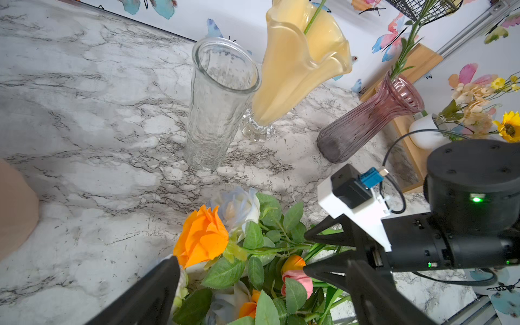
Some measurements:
> From the camera's view, does putting your hand on the right side of the purple vase at pixel x=396, y=100 and pushing move the purple vase at pixel x=396, y=100 toward the orange rose at pixel x=203, y=240?
Yes.
> Starting your eye at the yellow vase at pixel x=304, y=60 in the image and moving it to the purple vase at pixel x=396, y=100, does your gaze move right or left?
Right.
> After the orange rose at pixel x=203, y=240 and the pink rose at pixel x=296, y=274 trade places, the pink rose at pixel x=296, y=274 ends up on which side of where it started in the image, left or right?
Left.
> If the camera's near clipping plane were pushed steadily outward, which of the yellow vase at pixel x=304, y=60 or the purple vase at pixel x=396, y=100 would get clipped first?
The yellow vase.
